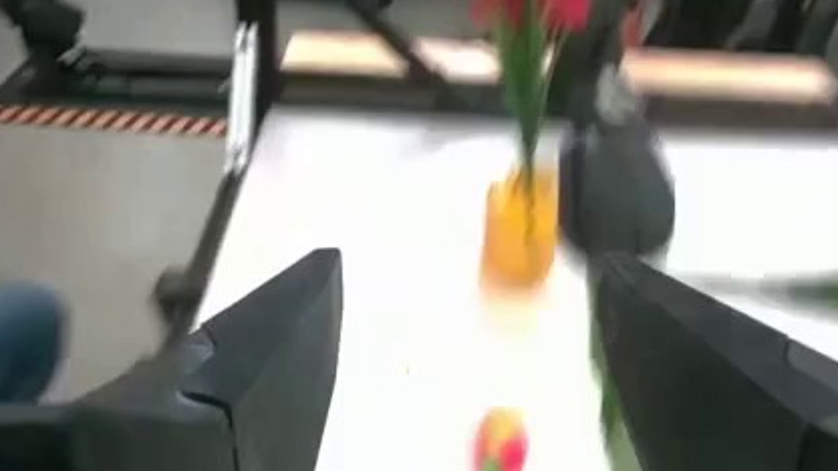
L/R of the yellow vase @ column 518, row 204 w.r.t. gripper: Right.
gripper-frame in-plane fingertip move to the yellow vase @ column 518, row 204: Right by 74 mm, then down by 162 mm.
